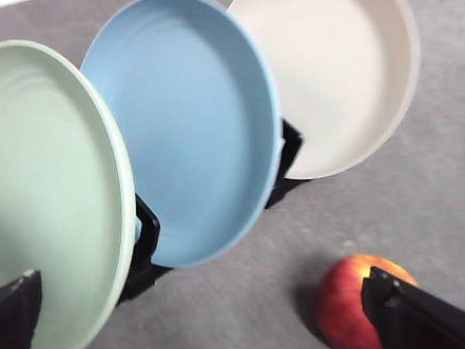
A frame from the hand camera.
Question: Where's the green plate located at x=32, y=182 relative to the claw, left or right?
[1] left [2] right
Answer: 1

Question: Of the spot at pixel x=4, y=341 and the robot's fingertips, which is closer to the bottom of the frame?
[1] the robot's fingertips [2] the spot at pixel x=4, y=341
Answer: 2

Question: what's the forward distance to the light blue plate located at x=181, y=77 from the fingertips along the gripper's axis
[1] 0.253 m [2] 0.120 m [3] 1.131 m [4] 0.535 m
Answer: 1

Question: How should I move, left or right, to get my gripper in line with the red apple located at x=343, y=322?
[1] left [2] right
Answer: 2

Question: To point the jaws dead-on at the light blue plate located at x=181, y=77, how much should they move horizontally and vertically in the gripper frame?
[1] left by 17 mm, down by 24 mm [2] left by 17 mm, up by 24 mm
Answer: 2

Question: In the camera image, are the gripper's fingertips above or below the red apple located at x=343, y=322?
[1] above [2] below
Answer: 1

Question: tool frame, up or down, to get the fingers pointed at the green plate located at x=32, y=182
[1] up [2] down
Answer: 2

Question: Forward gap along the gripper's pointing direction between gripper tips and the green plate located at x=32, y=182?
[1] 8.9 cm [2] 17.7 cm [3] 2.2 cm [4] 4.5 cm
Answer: 2

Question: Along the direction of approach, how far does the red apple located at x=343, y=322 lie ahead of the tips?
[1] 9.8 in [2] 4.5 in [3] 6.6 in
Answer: 3

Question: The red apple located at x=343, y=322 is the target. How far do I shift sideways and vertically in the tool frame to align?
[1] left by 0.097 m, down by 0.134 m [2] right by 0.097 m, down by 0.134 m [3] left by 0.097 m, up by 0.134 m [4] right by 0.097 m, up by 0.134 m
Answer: 2

